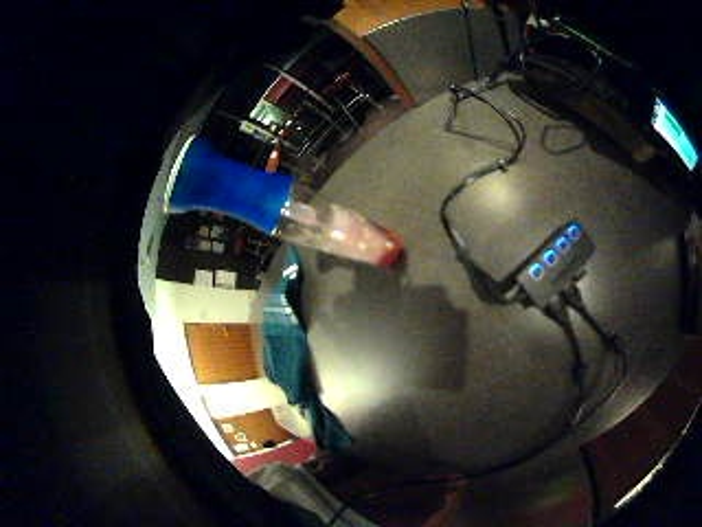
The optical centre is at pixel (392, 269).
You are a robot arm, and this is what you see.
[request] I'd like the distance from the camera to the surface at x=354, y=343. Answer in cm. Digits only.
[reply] 25.8
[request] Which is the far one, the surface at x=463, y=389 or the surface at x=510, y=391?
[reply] surface at x=463, y=389
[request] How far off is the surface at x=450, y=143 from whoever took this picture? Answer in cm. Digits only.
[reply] 20.5
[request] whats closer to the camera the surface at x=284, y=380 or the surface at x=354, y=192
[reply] surface at x=354, y=192
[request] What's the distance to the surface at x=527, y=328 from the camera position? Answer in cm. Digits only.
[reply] 13.3
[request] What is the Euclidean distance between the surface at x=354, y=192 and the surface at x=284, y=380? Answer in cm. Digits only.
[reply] 52.8
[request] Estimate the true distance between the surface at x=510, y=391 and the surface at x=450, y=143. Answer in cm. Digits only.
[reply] 33.9
